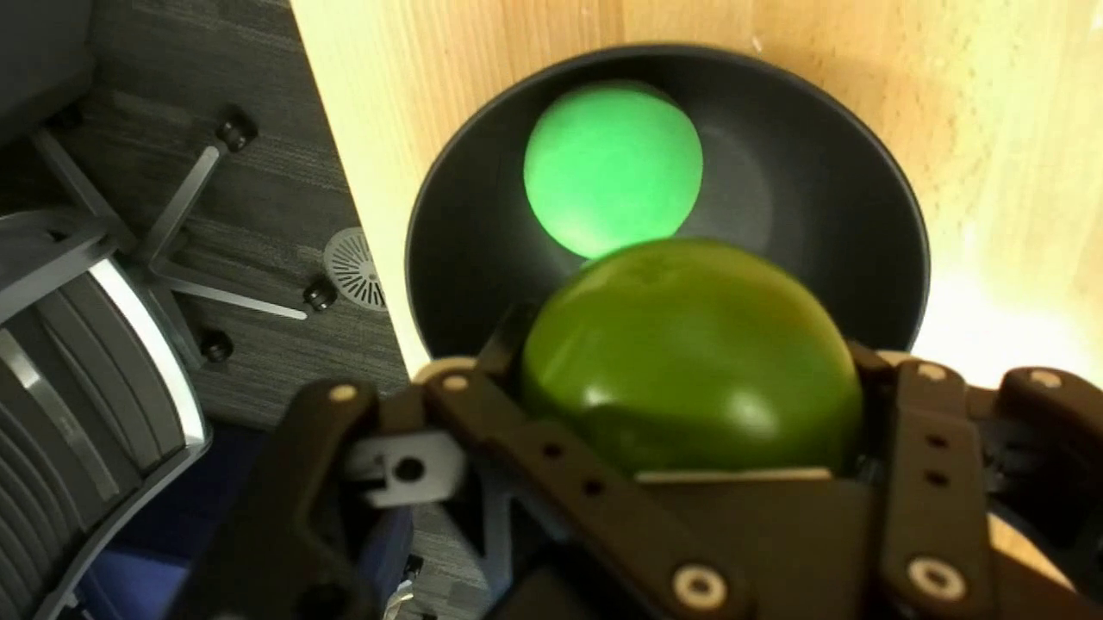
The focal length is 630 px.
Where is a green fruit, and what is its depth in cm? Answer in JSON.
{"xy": [687, 362], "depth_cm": 11.2}
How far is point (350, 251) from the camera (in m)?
1.321
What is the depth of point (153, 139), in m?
1.266
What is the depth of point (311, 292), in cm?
135.2
